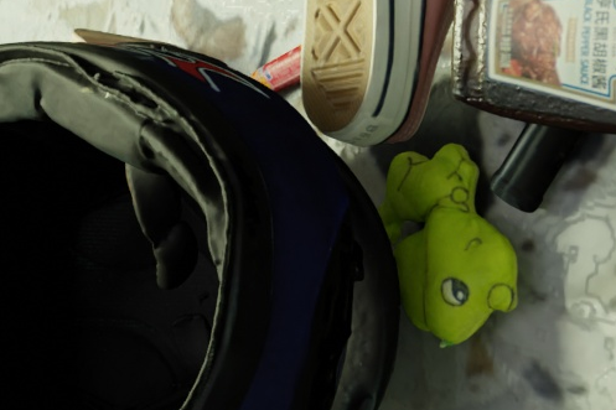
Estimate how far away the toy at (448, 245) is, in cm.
56.7
